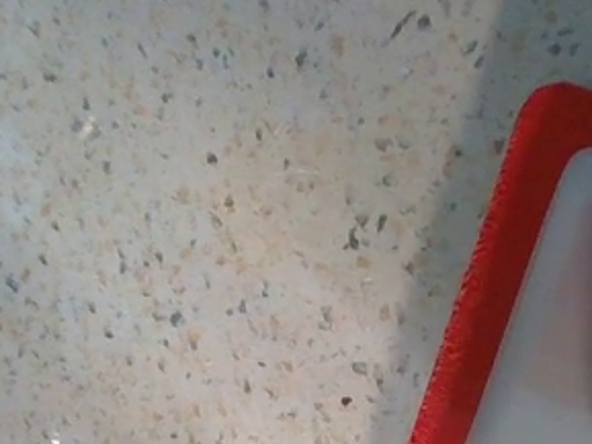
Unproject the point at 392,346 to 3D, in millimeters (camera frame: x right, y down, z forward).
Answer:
(16, 20, 128)

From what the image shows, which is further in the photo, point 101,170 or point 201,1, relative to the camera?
point 101,170

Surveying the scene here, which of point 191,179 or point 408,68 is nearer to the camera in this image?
point 408,68

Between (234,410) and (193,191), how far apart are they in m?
0.04

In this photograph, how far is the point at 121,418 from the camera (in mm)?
183

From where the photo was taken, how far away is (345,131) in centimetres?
13.2

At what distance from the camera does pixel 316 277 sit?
5.45 inches

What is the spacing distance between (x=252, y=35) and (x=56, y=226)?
79mm

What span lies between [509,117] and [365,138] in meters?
0.03

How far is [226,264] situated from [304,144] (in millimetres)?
31

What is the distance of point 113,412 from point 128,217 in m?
0.05

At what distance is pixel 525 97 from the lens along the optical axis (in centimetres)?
10.9

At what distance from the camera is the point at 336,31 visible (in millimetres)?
131

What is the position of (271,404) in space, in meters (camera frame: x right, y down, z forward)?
(-0.004, 0.034, 0.149)

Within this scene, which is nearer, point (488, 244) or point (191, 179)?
point (488, 244)

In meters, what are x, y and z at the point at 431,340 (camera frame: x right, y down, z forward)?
(0.021, 0.018, 0.123)

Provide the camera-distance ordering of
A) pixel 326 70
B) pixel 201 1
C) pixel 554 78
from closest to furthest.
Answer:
pixel 554 78 < pixel 326 70 < pixel 201 1

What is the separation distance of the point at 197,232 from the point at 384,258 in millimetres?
46

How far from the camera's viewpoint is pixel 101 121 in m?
0.18

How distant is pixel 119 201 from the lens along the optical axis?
177mm

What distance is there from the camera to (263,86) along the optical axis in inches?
5.67

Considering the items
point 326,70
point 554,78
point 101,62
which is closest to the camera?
point 554,78

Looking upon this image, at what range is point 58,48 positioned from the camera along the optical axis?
0.19m
